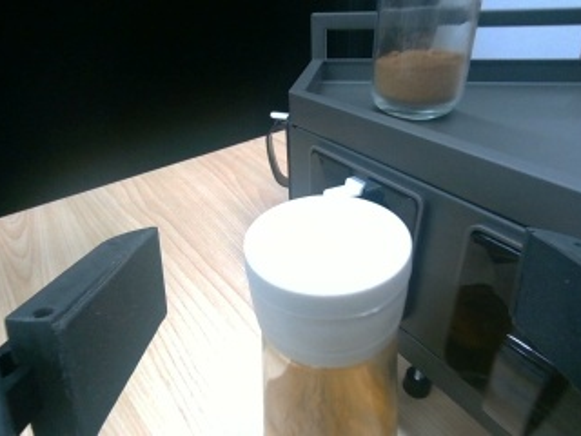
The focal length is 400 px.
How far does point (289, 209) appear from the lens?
0.170m

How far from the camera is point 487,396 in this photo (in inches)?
7.42

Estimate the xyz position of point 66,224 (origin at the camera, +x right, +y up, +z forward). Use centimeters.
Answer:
(-26.1, -0.7, 46.7)

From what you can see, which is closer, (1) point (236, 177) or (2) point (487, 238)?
(2) point (487, 238)

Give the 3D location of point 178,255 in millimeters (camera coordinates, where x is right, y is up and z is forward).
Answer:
(-113, -38, 404)

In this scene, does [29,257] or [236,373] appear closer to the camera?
[236,373]

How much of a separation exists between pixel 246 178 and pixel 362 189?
346mm

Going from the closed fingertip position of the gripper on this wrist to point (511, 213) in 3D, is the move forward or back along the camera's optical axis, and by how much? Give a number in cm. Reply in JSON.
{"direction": "forward", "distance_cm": 4.4}

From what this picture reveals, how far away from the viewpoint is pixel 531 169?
0.489 ft

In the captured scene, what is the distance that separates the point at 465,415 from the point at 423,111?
0.624ft

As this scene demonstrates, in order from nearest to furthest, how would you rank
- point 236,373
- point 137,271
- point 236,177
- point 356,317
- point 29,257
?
point 137,271 < point 356,317 < point 236,373 < point 29,257 < point 236,177

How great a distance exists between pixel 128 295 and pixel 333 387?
0.317ft

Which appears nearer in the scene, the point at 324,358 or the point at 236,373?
the point at 324,358

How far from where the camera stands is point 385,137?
0.659ft

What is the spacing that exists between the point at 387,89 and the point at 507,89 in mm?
133

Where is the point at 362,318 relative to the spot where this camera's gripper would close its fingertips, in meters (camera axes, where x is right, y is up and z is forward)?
(0.012, -0.027, 0.020)

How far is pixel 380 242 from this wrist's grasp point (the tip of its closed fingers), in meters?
0.041

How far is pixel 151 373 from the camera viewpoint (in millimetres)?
283

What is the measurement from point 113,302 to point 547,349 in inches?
3.57

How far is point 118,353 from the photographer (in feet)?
0.252

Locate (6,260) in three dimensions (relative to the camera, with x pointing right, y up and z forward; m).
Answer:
(-0.293, -0.044, 0.414)

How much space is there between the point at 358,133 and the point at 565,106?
16.8 cm

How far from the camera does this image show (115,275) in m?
0.075

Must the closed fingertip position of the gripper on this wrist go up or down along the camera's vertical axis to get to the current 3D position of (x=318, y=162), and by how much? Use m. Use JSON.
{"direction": "up", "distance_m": 0.042}

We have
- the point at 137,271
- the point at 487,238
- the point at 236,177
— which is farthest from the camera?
the point at 236,177

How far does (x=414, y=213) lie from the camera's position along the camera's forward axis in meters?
0.197

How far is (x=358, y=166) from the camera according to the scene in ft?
0.732
